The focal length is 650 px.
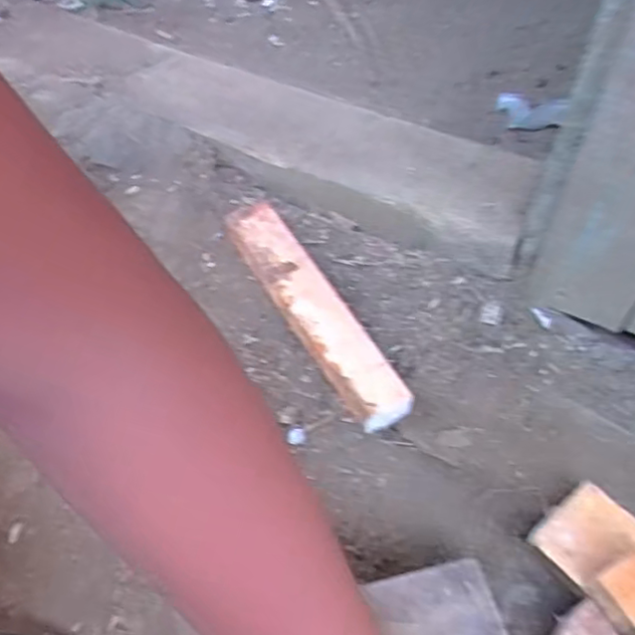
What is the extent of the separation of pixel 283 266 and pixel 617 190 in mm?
298

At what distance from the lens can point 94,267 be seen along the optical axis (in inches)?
8.70

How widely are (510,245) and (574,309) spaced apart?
0.273 ft

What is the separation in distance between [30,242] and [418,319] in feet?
1.542

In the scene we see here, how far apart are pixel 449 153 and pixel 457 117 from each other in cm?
24.8

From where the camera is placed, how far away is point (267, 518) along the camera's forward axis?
249 millimetres

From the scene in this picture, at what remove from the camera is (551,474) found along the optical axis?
51.8cm

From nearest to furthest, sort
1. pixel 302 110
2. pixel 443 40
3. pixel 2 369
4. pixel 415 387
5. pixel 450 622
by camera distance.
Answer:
pixel 2 369 → pixel 450 622 → pixel 415 387 → pixel 302 110 → pixel 443 40

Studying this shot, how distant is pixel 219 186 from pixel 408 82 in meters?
0.360

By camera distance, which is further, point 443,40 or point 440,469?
point 443,40

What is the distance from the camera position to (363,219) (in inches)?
26.74

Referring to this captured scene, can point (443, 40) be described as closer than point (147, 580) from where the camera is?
No

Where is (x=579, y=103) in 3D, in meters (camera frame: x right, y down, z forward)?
(0.186, -0.152, 0.460)

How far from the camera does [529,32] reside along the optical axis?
3.211 ft

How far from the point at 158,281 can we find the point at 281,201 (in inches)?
19.40

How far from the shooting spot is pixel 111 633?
1.540ft

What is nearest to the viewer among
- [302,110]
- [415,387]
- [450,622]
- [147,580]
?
[450,622]

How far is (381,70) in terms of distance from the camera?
0.928 meters

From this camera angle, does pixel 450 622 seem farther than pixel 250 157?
No

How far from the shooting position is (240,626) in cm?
26.3

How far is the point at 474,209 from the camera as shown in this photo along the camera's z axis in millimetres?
627

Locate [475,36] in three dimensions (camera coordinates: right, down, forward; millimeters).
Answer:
(241, -430, 992)

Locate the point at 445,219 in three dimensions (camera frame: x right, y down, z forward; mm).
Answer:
(125, -96, 632)
